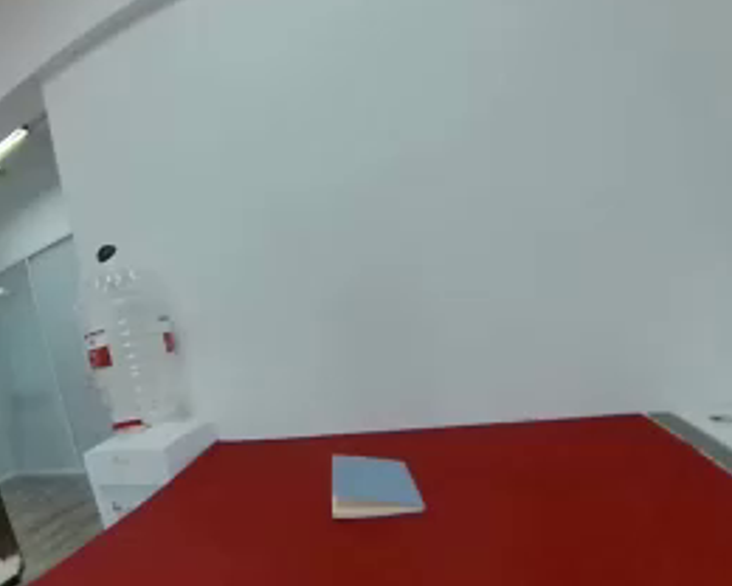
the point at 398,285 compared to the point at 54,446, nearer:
the point at 398,285
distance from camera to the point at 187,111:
47.9 inches
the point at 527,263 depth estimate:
44.0 inches
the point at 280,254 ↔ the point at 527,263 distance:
24.0 inches
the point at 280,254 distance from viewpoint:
46.5 inches
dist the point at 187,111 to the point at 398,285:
30.4 inches
